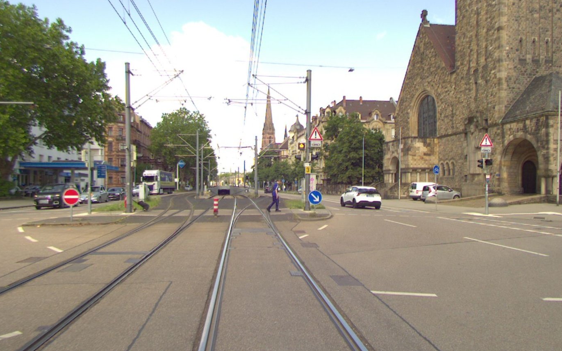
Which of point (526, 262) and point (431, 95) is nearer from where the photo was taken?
point (526, 262)

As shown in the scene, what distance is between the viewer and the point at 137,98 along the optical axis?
20362mm

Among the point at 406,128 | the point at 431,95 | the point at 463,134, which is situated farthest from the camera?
the point at 406,128

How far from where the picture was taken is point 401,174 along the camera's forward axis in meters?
52.5

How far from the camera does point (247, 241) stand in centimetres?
1036

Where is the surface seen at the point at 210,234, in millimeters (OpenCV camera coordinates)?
(-2044, 1664, 11810)

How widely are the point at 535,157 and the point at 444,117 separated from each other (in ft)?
34.6

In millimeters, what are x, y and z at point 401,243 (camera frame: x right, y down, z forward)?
(3042, 1657, 10347)

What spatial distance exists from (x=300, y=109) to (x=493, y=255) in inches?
606

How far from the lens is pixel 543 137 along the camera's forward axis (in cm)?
3159

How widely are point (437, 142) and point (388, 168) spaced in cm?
723

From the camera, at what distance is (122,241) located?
10364mm

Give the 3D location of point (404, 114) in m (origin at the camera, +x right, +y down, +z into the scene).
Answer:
(16.66, -7.95, 55.45)

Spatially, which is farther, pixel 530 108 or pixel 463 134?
pixel 463 134

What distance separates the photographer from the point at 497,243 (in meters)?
10.7

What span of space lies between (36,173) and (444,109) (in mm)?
64622

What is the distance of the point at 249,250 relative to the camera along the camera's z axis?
9069mm

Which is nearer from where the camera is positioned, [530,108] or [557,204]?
[557,204]

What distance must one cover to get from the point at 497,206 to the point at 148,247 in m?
26.6

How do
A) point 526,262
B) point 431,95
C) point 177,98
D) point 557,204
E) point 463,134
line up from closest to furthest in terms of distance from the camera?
point 526,262 → point 177,98 → point 557,204 → point 463,134 → point 431,95

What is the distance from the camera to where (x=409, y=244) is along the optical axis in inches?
400

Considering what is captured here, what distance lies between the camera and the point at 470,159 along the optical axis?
40.0 m

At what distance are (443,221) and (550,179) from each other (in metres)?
19.3
